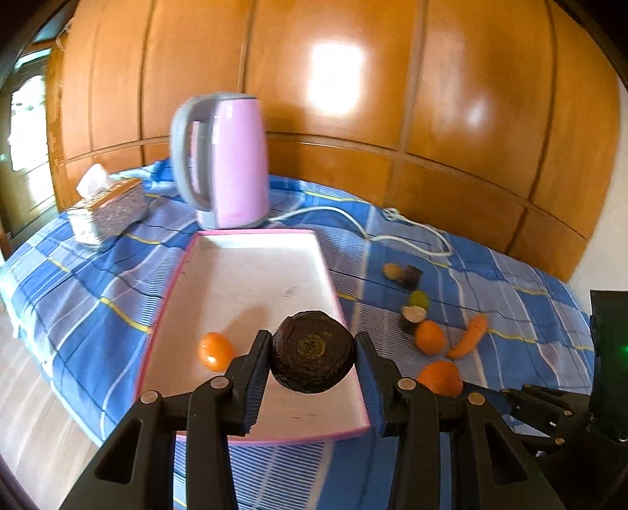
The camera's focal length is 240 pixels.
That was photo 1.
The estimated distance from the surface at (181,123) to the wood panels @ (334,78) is 34.8 centimetres.
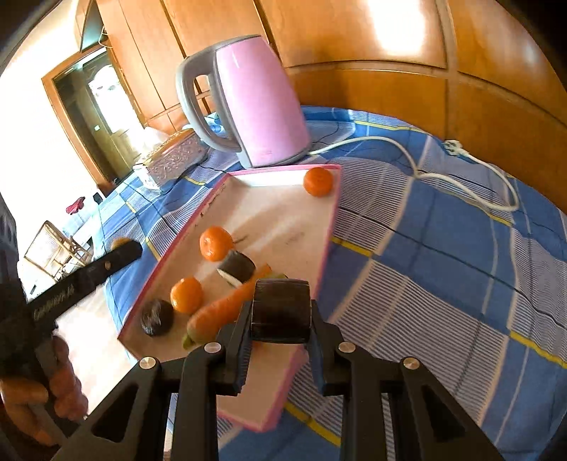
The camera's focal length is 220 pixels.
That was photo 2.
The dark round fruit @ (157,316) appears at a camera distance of 19.2 centimetres.
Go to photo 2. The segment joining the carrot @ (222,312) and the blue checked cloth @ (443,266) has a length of 21.8 centimetres.
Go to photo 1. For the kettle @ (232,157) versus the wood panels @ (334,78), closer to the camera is the kettle.
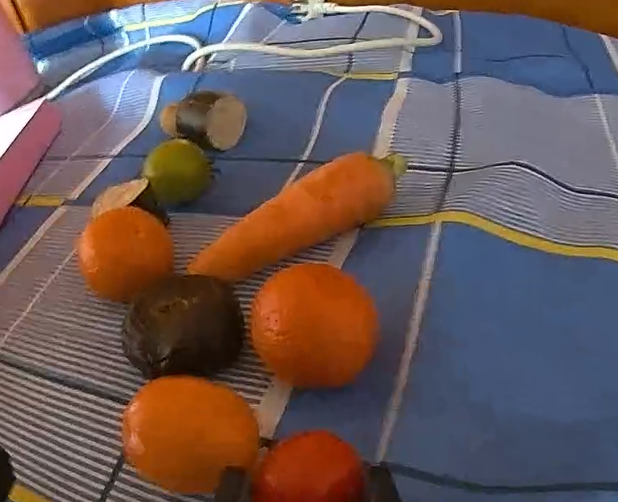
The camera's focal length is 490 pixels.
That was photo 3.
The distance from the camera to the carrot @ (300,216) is 18.9 centimetres.
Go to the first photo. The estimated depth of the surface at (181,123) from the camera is 23.9 centimetres.
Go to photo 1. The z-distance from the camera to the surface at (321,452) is 15.4 centimetres.
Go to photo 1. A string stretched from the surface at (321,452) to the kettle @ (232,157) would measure 38.9 centimetres.
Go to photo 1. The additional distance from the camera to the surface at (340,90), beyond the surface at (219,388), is 33.4 centimetres.
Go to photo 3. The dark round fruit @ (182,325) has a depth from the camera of 15.4 centimetres.
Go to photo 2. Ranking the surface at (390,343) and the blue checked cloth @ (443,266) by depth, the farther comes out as the blue checked cloth @ (443,266).
